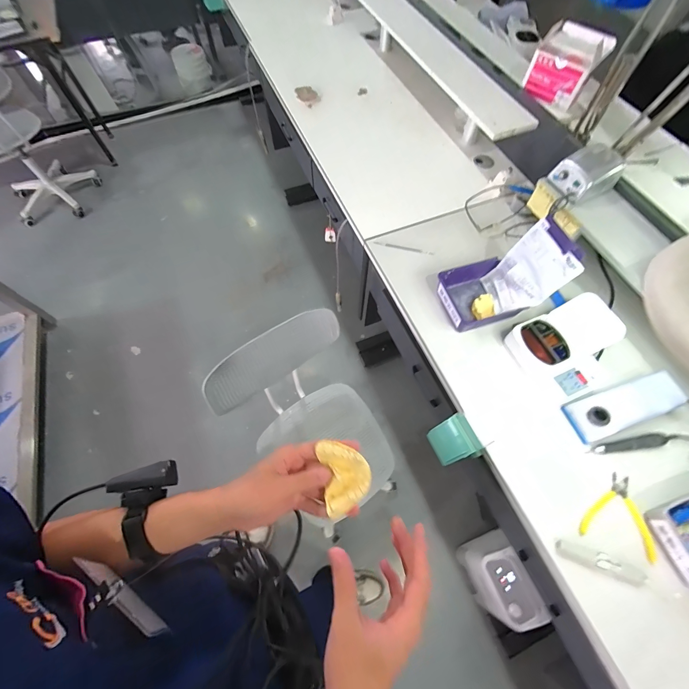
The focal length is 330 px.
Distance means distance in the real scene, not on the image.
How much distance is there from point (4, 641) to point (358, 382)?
1.519 m

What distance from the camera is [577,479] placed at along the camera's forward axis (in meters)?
0.681

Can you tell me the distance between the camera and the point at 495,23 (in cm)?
138.0

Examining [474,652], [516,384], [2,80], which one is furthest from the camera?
[2,80]

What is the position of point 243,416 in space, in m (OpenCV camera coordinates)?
(-0.508, 0.363, 1.687)

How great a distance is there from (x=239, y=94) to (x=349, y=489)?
2.724m

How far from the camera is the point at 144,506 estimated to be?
0.383 meters

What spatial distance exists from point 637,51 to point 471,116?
402mm

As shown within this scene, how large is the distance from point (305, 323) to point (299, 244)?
3.859ft

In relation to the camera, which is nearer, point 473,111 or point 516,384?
point 516,384

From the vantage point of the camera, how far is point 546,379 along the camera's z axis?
2.386ft

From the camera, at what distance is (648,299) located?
40.8cm

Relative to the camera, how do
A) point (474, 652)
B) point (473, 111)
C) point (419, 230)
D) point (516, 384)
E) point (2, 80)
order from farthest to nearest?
point (2, 80)
point (474, 652)
point (473, 111)
point (419, 230)
point (516, 384)

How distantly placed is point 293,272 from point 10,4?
1684 mm

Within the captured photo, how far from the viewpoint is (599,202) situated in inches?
32.64

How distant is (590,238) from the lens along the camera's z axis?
794 mm

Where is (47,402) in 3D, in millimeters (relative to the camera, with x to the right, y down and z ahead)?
(-1460, 285, 1641)

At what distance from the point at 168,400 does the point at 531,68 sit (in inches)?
75.44

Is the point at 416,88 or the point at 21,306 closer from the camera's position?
the point at 416,88

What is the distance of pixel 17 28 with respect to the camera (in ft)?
4.940

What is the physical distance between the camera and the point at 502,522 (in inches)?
52.67

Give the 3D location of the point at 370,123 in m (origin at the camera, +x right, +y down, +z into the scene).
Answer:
(0.103, -0.878, 1.330)

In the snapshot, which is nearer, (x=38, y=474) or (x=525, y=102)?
(x=525, y=102)
